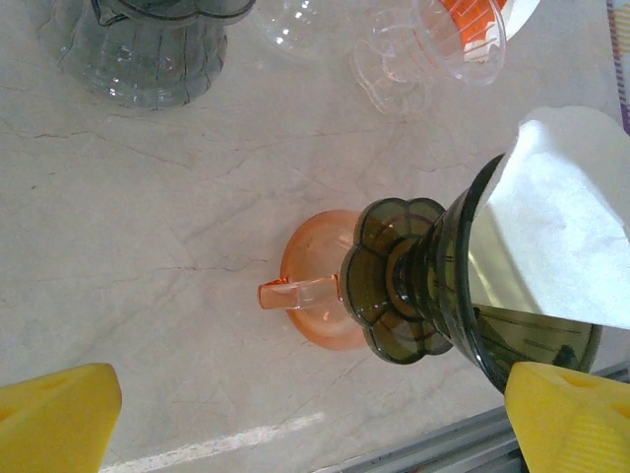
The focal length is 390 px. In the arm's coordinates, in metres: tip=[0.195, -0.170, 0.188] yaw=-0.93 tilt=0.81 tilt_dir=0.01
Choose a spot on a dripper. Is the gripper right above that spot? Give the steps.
Dripper: pixel (433, 286)
Where the gripper would land: (164, 338)
Error right in the picture ≈ 0.079 m
Error up in the picture ≈ 0.026 m
Picture right, in the arm's axes = (cos(yaw), sin(yaw)) = (cos(-0.93), sin(-0.93)) = (0.598, -0.802)
Picture up, in the arm's axes = (-sin(yaw), cos(yaw)) = (0.802, 0.598)
Move = error right * picture right + error up * picture up = 0.079 * (0.598, -0.802) + 0.026 * (0.802, 0.598) = (0.068, -0.048) m
Goal = tip + move = (0.195, -0.170) + (0.068, -0.048) = (0.263, -0.218) m
Distance to move = sqrt(0.068^2 + (-0.048)^2) = 0.083 m
Lined up (within 0.02 m)? 0.083 >= 0.02, so no
